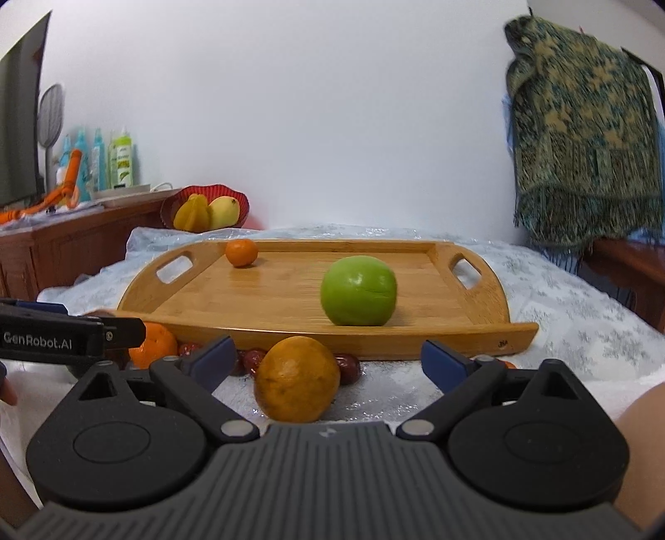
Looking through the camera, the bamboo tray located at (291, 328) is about 8.1 inches away.
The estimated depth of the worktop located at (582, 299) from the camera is 11.5 inches.
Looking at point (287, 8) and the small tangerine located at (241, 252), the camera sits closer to the small tangerine located at (241, 252).
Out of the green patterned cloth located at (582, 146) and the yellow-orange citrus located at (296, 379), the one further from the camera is the green patterned cloth.
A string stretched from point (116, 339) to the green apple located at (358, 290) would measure 6.2 inches.
